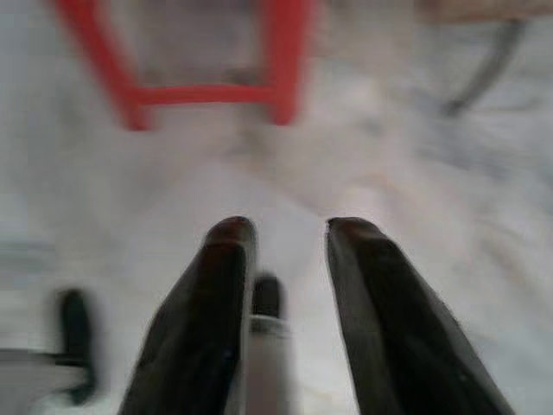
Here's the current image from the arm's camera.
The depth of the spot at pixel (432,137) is 69.9 centimeters.
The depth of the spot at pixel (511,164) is 70.6 centimeters.
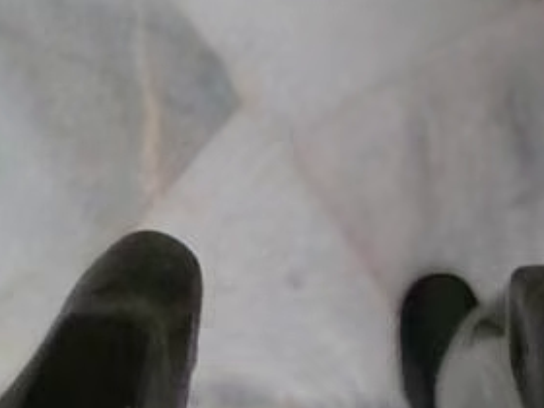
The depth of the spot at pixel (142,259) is 9.1 centimeters.
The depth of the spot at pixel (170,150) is 66.6 centimeters.
